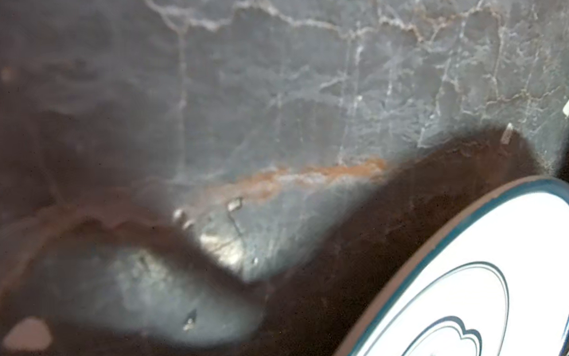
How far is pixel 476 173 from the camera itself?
0.427 ft

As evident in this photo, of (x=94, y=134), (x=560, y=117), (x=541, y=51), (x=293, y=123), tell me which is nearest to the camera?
(x=94, y=134)

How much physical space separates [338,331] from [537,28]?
109 millimetres

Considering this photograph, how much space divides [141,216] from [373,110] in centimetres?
5.6

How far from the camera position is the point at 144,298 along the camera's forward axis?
0.07 m

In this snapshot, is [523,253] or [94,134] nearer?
[94,134]

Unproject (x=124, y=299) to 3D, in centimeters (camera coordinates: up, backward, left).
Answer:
(-2.0, -6.9, 2.8)

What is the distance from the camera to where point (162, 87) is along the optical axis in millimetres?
61

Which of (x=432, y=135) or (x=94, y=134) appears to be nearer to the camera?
(x=94, y=134)

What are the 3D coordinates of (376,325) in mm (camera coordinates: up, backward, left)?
(-31, -87, -21)

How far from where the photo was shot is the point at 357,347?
0.08 metres

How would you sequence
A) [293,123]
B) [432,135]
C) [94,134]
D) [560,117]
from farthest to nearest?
[560,117], [432,135], [293,123], [94,134]

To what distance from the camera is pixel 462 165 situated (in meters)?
0.12

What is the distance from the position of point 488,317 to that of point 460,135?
0.08m

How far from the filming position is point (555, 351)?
0.20 m

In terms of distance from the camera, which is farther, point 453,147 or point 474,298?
point 474,298

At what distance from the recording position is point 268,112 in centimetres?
7.4

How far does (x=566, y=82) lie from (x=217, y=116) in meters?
0.15

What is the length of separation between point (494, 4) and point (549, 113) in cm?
6.7

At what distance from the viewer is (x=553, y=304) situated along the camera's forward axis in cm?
17.5

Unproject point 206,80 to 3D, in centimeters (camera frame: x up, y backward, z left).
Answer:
(1.5, -6.5, 1.3)

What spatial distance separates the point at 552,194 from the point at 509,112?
0.03m

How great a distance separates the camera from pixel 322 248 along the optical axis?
9.6 centimetres
